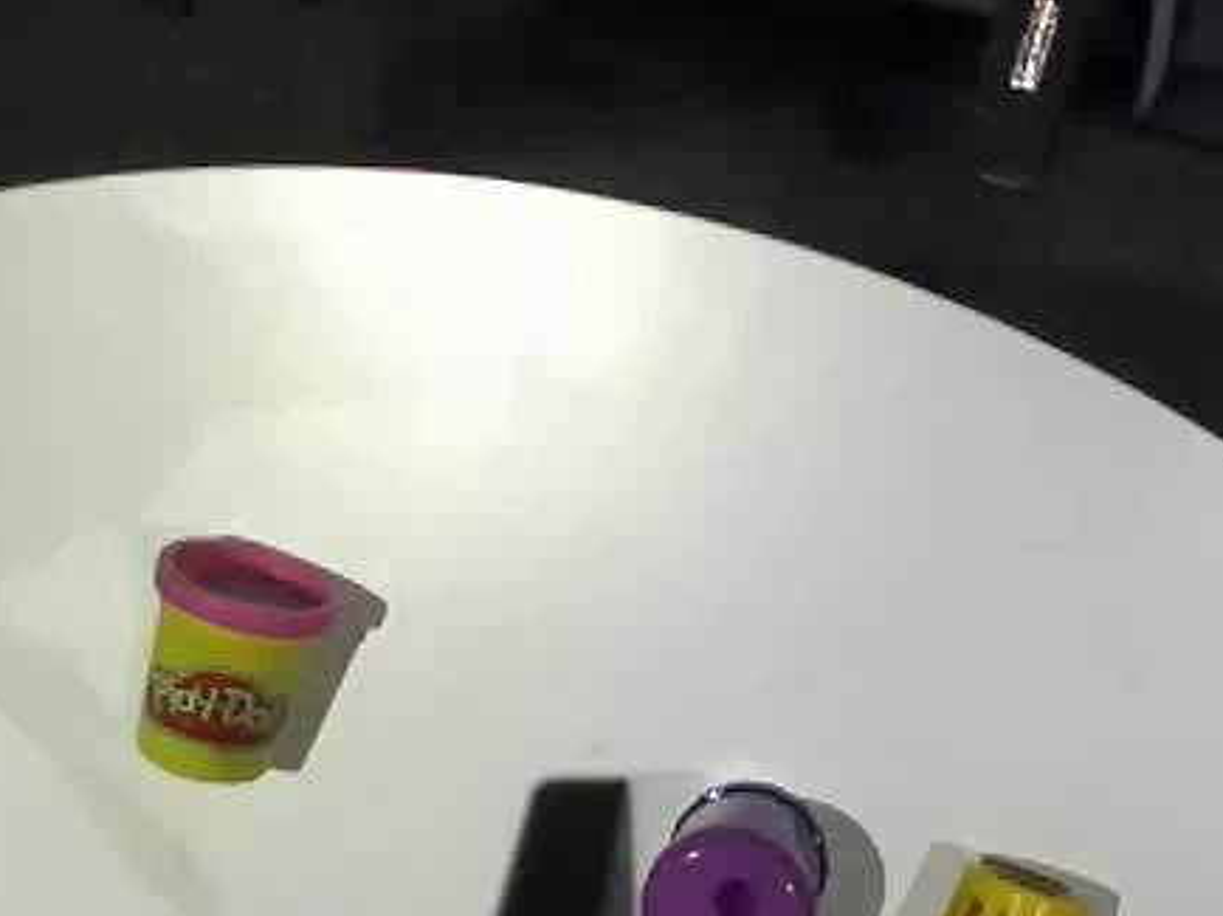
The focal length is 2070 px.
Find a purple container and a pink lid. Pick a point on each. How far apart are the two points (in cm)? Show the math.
Purple container: at (739, 872), depth ~ 52.8 cm
Pink lid: at (249, 590), depth ~ 57.1 cm
Difference in the image plane ~ 15.4 cm
Depth difference = 57.1 - 52.8 = 4.3 cm
Distance = sqrt(difference in the image plane**2 + depth difference**2) = sqrt(15.4**2 + 4.3**2) = 16.0 cm
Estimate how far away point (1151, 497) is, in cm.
56.5
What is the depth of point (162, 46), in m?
1.384
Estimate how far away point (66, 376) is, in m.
0.590
